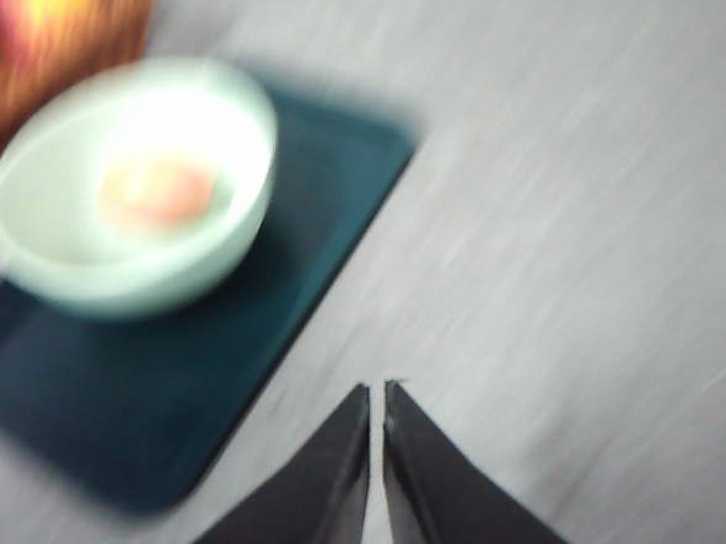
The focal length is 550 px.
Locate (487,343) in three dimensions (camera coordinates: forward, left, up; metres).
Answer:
(0.278, -0.062, -0.036)

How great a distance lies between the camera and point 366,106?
389 mm

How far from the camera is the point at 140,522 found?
0.236 meters

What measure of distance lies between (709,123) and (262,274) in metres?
0.302

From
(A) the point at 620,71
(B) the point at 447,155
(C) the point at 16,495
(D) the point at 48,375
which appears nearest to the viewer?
(C) the point at 16,495

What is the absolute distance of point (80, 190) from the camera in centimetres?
30.5

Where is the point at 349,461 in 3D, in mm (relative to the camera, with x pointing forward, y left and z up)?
(89, 2, -30)

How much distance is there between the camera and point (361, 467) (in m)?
0.097

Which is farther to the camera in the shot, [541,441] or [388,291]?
[388,291]

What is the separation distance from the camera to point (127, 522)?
0.780 feet

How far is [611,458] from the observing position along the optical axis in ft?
0.795

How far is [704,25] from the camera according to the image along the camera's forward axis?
16.44 inches

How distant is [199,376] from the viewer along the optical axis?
0.273 m

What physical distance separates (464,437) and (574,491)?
0.050 meters

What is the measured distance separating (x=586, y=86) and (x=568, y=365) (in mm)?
219

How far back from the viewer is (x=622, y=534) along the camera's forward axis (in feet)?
0.739

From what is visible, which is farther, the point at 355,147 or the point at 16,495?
the point at 355,147

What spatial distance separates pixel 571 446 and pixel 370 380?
0.096 m

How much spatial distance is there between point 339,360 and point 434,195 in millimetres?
122

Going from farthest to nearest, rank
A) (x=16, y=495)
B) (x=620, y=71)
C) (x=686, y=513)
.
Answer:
(x=620, y=71) → (x=16, y=495) → (x=686, y=513)

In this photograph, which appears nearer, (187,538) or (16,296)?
(187,538)

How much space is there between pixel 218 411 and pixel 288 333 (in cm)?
5.0

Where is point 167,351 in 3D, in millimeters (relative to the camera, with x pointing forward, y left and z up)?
(282, 98, -40)
